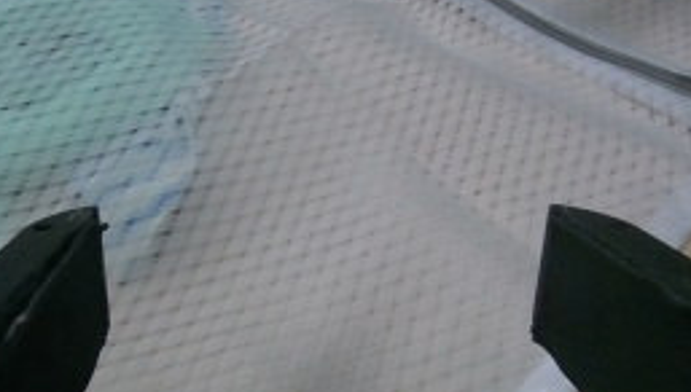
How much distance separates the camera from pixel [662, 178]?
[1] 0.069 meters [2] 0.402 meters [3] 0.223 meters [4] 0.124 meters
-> 3
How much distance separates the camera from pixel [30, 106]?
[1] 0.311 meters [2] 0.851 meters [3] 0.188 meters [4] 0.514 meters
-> 3
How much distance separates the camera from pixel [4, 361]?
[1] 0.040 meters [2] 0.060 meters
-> 2
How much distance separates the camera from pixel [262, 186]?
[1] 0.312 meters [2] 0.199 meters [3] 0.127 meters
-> 2
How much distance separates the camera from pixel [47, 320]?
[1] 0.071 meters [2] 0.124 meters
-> 1
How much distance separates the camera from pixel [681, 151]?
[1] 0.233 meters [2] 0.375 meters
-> 1
